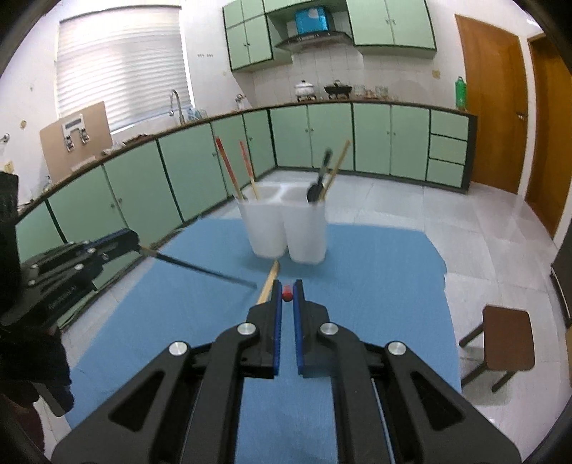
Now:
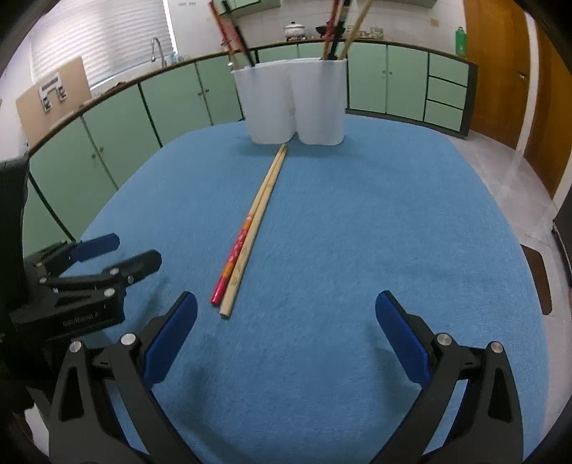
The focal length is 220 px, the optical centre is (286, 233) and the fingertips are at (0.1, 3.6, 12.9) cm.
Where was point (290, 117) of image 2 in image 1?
[282, 239]
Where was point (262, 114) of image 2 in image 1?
[260, 237]
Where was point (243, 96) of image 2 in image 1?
[244, 220]
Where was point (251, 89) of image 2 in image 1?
[252, 219]
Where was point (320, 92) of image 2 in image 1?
[302, 226]
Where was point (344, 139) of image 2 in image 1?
[325, 257]
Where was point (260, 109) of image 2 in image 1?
[259, 233]
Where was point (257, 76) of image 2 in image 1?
[256, 211]
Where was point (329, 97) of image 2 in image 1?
[313, 229]
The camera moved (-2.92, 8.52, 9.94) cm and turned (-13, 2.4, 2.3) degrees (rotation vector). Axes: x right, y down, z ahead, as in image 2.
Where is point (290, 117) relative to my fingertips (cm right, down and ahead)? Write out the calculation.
Same point in image 1: (282, 239)
Lens distortion: too large to triangulate
Depth by eye ≈ 27.4 cm
Right of the camera ≈ 0.5 cm
Down from the camera ≈ -16.1 cm
Offset = (right, down, depth) - fingertips = (0.5, -16.1, 27.4) - (0.1, 3.6, 12.9) = (0.4, -19.7, 14.5) cm
Would the fingertips close on that exact spot? no
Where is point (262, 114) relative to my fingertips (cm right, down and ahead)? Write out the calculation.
Same point in image 1: (260, 237)
Lens distortion: too large to triangulate
Depth by eye ≈ 26.9 cm
Right of the camera ≈ -3.4 cm
Down from the camera ≈ -16.4 cm
Offset = (right, down, depth) - fingertips = (-3.4, -16.4, 26.9) - (0.1, 3.6, 12.9) = (-3.5, -20.0, 14.0) cm
Would the fingertips close on that exact spot? no
